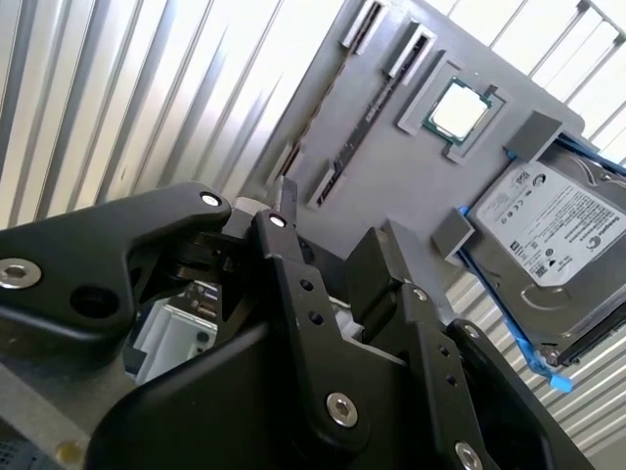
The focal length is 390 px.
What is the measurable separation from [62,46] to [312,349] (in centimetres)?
30.3

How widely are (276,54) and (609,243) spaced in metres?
0.237

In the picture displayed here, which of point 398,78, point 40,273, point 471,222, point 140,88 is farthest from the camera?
point 471,222

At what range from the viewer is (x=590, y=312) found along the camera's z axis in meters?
0.202

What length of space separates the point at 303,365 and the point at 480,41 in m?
0.282

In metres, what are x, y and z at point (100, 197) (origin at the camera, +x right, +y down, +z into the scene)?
(-0.178, -0.031, 0.323)

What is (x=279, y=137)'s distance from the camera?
29.8 cm

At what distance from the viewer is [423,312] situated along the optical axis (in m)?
0.112

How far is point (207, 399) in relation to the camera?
0.201 ft

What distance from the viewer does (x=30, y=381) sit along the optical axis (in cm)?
5.5

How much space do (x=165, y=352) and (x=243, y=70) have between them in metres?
0.211

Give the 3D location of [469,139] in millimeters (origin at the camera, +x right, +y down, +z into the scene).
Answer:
(118, -71, 288)

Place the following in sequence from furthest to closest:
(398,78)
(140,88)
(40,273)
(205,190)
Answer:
1. (140,88)
2. (398,78)
3. (205,190)
4. (40,273)

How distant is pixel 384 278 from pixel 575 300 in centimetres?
15.1

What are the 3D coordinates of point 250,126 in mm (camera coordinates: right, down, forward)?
(-47, -82, 297)

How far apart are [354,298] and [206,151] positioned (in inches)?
8.40

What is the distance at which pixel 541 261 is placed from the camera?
24.0 cm

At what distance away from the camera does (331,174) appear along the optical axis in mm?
289

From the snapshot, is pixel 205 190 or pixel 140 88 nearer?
pixel 205 190

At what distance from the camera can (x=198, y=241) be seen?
9.9cm

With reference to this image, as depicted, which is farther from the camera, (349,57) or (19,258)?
(349,57)

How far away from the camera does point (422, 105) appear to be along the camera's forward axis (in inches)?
10.84

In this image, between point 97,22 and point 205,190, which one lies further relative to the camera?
point 97,22
